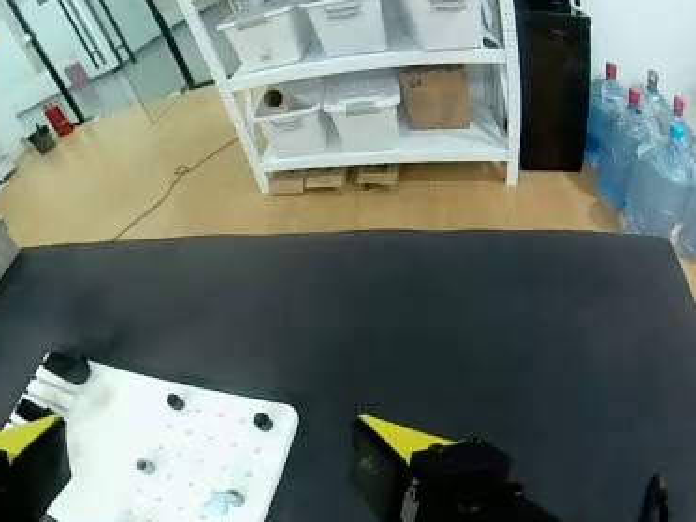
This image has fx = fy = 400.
Q: Which of point x=261, y=347 or point x=98, y=135 is the shorter distance from the camera?
A: point x=261, y=347 B: point x=98, y=135
A: A
Q: Looking at this photo, would you say point x=255, y=113 is nearer to the camera than point x=320, y=420?
A: No B: Yes
A: A
Q: What is the range offset of point x=423, y=152 behind point x=206, y=275?
A: 0.58 meters B: 1.15 meters
A: B
Q: Point x=275, y=126 is how far from the camera?
A: 1.56 meters B: 0.95 meters
A: A
Q: Kindly provide the distance between point x=98, y=135 and point x=255, y=113.
A: 5.01 meters B: 2.48 meters C: 1.75 meters D: 3.53 meters
A: B
Q: Point x=320, y=420 is how far from point x=206, y=275?
A: 0.21 meters B: 0.35 meters C: 0.58 meters D: 0.98 meters
A: A
